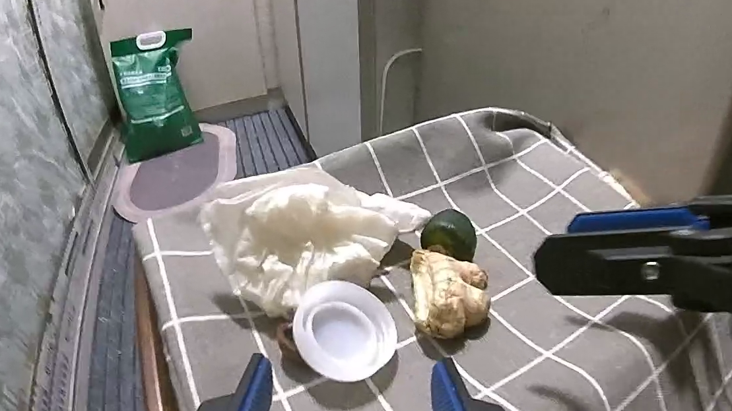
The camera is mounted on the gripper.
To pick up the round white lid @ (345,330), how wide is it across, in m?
0.041
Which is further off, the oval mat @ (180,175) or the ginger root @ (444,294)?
oval mat
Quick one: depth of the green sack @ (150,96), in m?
1.090
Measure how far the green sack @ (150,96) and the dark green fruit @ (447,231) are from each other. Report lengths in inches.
48.7
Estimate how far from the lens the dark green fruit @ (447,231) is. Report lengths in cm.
18.0
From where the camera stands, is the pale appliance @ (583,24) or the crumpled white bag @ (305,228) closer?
crumpled white bag
